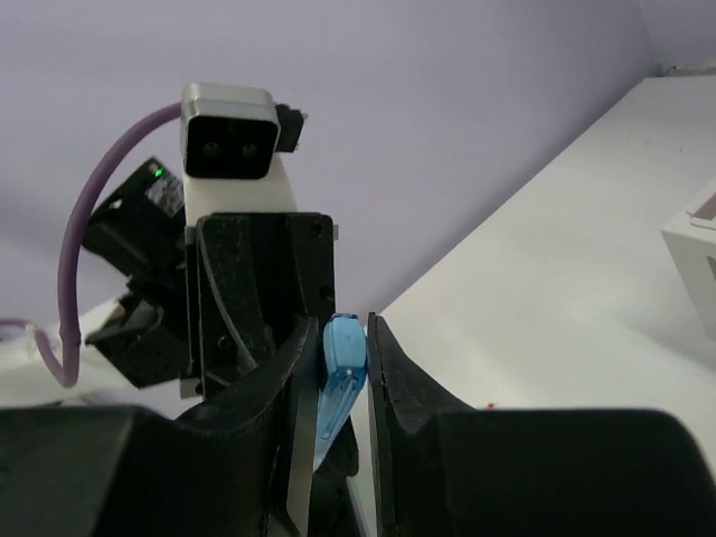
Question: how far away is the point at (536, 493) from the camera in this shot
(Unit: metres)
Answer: 0.030 metres from the camera.

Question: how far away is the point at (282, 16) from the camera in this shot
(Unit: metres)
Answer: 0.558 metres from the camera.

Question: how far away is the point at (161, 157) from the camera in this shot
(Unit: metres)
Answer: 0.569 metres from the camera.

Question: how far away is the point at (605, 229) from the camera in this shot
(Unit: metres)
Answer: 0.510 metres from the camera.

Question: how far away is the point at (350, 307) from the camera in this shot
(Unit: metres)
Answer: 0.741 metres from the camera.

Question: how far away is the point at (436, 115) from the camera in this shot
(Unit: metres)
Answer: 0.656 metres from the camera.

